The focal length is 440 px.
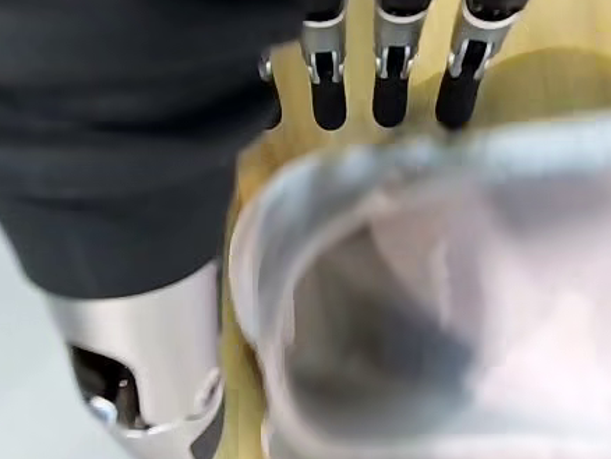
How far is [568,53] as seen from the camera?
5.34 inches

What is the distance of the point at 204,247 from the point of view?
6.6 cm

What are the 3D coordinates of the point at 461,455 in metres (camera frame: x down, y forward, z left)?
(0.060, 0.121, -0.042)

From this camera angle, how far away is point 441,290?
12.9 centimetres

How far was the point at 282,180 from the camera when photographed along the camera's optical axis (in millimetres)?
154

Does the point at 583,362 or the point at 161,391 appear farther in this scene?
the point at 583,362

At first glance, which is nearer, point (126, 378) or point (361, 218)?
point (126, 378)

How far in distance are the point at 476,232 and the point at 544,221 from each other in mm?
17

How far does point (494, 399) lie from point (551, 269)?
0.135ft

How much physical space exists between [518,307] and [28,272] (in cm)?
10.4

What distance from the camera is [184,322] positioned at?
0.071 meters

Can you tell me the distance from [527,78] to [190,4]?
5.25 inches

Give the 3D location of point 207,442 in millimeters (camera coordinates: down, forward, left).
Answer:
(43, 91, 20)

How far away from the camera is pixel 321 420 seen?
0.134 m

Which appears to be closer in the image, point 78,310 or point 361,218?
point 78,310

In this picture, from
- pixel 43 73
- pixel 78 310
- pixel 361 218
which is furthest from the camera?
pixel 361 218

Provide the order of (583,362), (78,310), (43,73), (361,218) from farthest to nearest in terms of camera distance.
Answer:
(361,218)
(583,362)
(78,310)
(43,73)

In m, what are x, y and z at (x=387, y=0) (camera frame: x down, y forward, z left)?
(-0.057, 0.108, -0.021)

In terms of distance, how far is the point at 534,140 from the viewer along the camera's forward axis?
0.435 ft

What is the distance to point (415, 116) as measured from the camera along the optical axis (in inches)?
5.93

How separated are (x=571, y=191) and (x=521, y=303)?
0.030m

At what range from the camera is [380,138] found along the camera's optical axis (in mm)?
151
